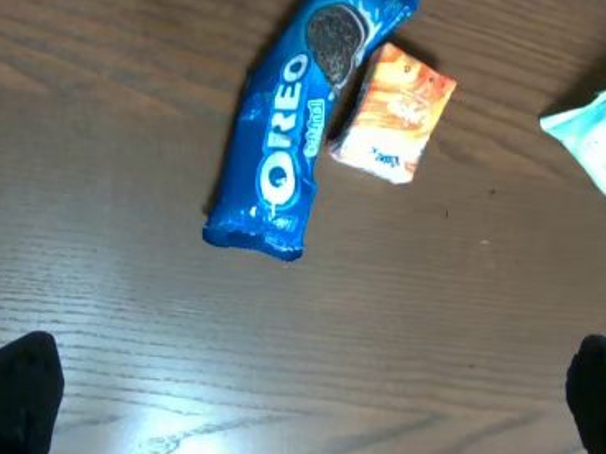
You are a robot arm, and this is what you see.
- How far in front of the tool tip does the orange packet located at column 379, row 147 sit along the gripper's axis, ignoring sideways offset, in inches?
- 9 in.
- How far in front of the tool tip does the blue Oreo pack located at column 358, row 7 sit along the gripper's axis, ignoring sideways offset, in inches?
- 10 in.
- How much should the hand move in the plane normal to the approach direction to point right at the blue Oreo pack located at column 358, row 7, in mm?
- 26 mm right / 24 mm up.
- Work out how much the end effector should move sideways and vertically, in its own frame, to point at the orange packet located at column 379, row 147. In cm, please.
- 4 cm right / 5 cm down.
